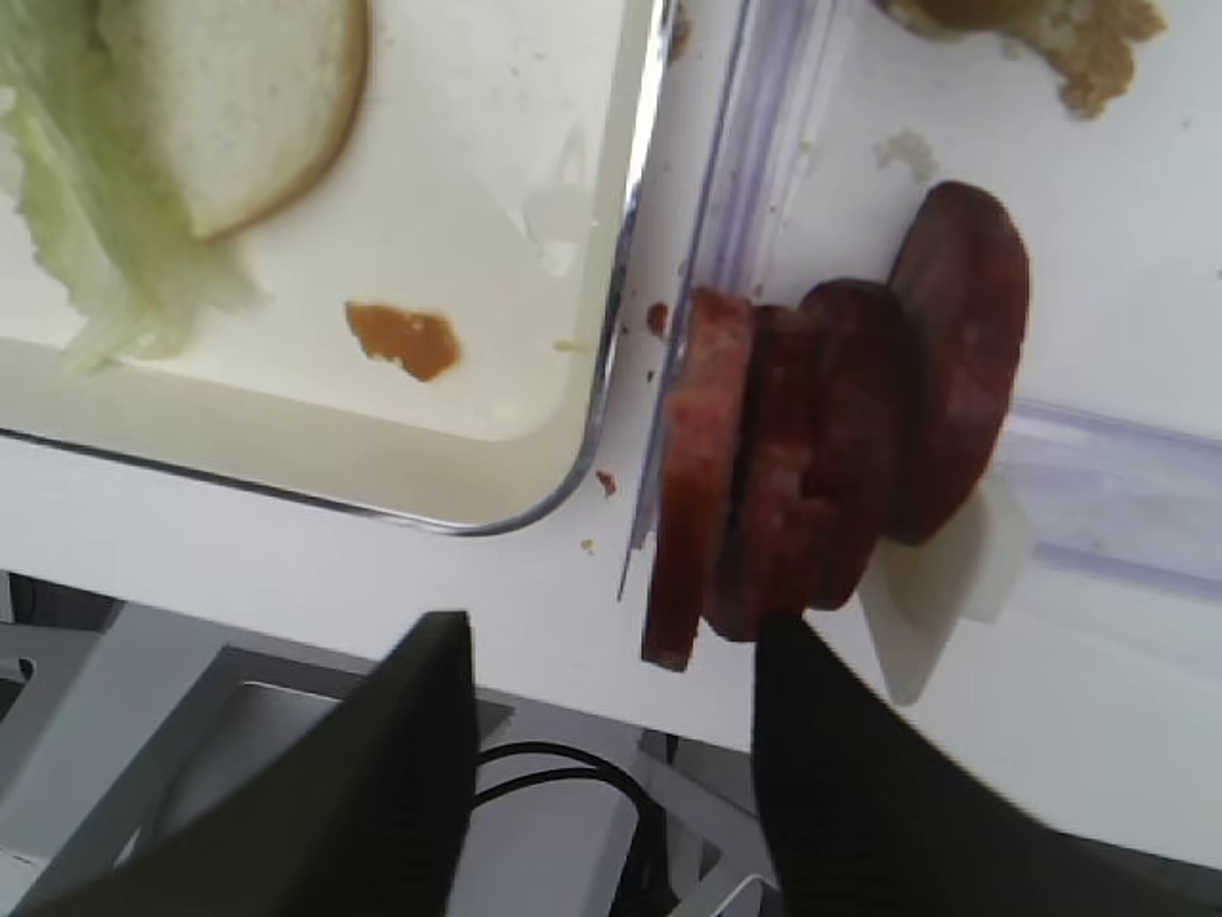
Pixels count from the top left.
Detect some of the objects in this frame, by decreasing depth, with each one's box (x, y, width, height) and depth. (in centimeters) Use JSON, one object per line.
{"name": "white tray", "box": [0, 0, 670, 533], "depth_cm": 18.6}
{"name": "green lettuce leaf", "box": [0, 0, 254, 371], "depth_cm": 18.0}
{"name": "clear plastic container", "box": [691, 0, 531, 598], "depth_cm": 17.4}

